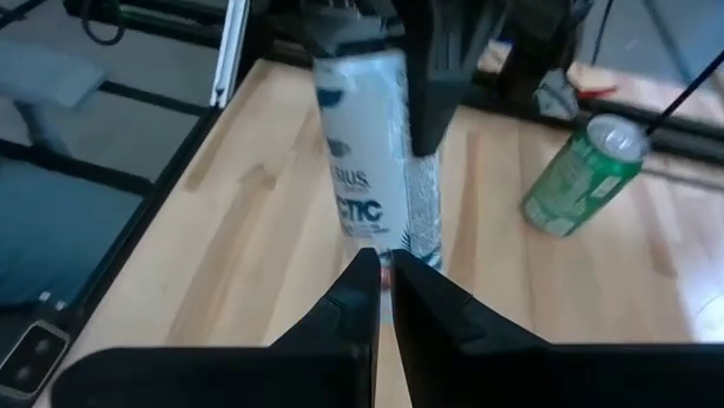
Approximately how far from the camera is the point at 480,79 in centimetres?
54.0

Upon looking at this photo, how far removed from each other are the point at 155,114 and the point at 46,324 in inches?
11.17

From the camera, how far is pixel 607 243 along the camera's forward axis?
0.423 meters

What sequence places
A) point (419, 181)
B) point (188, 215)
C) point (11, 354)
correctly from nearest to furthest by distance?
point (419, 181) < point (11, 354) < point (188, 215)

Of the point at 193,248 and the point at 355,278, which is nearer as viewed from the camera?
the point at 355,278

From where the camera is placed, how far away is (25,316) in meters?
0.255

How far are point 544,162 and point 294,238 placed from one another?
0.330 metres

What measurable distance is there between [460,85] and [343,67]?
0.051 metres

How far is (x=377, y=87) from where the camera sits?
16.0cm

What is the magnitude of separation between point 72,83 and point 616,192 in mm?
619

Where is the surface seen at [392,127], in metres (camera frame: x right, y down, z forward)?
(0.013, -0.034, 0.169)

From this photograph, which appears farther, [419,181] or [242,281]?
[242,281]

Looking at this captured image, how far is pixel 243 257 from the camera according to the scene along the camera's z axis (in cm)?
35.6

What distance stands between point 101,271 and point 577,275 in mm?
452

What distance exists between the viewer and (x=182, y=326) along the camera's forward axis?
31.3cm

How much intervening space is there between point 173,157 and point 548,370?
1.451 ft

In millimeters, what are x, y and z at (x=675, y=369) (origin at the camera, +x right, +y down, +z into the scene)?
(29, 15, 35)

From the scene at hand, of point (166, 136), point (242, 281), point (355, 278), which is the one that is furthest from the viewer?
point (166, 136)

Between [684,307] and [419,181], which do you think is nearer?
[419,181]

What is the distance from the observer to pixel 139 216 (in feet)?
1.194

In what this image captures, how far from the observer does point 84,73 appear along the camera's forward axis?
1.576 ft

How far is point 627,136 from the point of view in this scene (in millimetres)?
342

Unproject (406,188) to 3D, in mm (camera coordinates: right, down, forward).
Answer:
(21, -8, 186)
